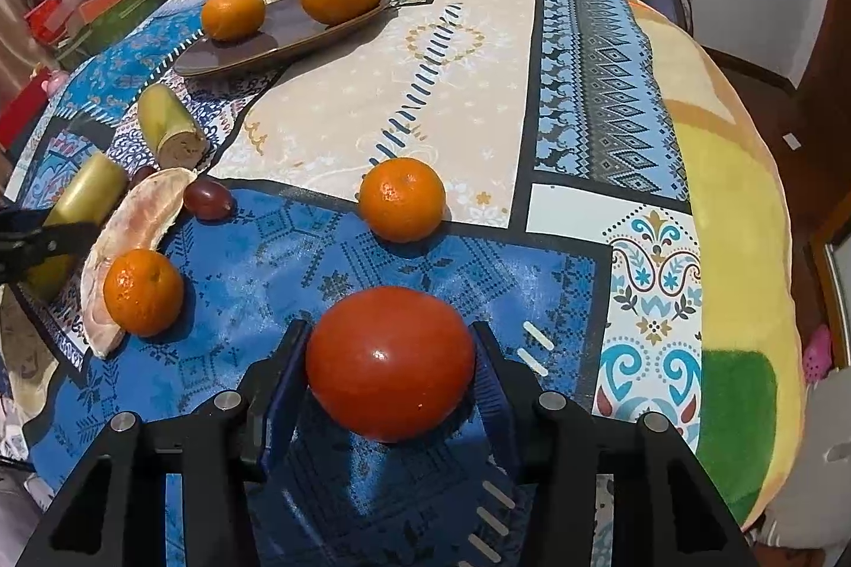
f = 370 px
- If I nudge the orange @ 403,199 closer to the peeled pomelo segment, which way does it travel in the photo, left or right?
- Left.
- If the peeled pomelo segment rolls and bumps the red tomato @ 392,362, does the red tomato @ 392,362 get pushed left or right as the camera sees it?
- Right.
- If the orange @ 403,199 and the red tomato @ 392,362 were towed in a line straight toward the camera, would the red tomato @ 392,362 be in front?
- Yes.
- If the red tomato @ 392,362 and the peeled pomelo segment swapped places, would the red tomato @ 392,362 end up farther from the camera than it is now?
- Yes.
